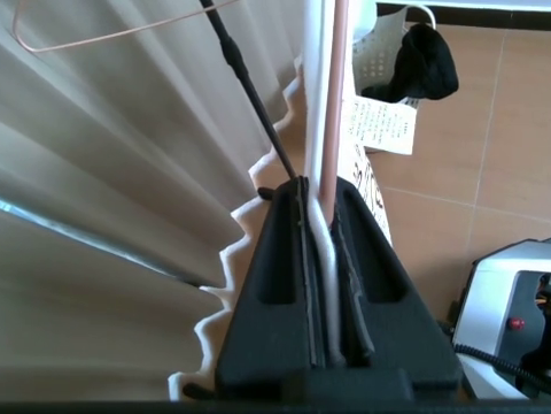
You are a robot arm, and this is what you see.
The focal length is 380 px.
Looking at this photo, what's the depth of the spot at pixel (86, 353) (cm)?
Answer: ~87.5 cm.
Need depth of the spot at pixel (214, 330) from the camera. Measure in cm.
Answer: ~139.2 cm.
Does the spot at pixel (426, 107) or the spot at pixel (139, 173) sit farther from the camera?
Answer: The spot at pixel (426, 107).
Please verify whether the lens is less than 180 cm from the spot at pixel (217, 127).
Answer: Yes.
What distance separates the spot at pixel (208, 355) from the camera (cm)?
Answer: ~136.2 cm.
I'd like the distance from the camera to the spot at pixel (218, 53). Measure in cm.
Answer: ~106.4 cm.
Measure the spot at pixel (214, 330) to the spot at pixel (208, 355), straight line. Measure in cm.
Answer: ~9.0 cm.
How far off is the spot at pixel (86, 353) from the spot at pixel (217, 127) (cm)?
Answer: ~72.1 cm.
